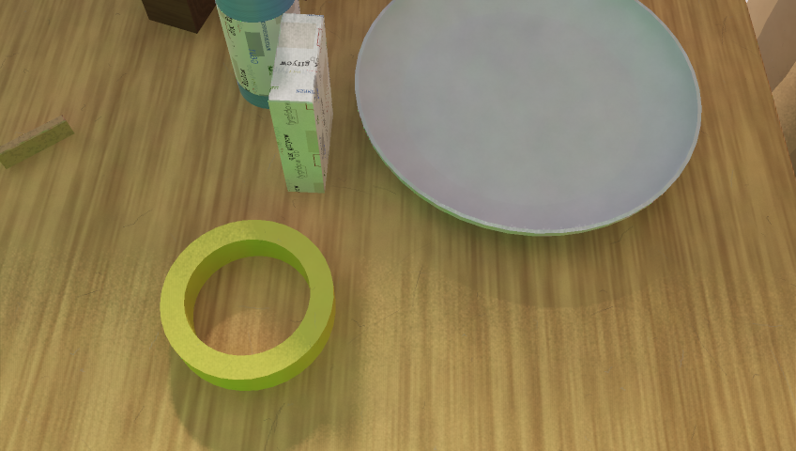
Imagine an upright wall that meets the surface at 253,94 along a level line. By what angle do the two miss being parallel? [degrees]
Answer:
1
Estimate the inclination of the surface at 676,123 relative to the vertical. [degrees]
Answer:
59
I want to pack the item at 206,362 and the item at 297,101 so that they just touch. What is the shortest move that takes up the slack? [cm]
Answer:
4
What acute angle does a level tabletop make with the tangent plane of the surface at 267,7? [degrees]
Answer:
90
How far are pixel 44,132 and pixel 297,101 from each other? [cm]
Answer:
21
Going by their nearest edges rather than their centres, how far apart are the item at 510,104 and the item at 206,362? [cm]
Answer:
7
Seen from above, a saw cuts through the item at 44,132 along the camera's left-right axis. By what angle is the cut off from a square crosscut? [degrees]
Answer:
50
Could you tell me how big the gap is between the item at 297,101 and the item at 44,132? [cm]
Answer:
16
